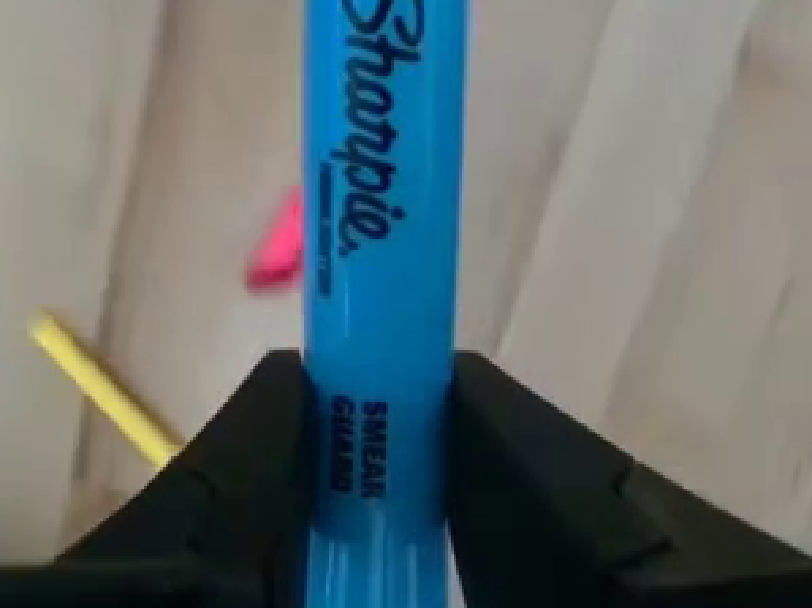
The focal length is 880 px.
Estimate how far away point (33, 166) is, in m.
0.291
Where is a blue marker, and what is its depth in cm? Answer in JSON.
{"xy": [381, 158], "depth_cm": 8.8}
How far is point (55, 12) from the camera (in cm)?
27.8
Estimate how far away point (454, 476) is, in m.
0.094
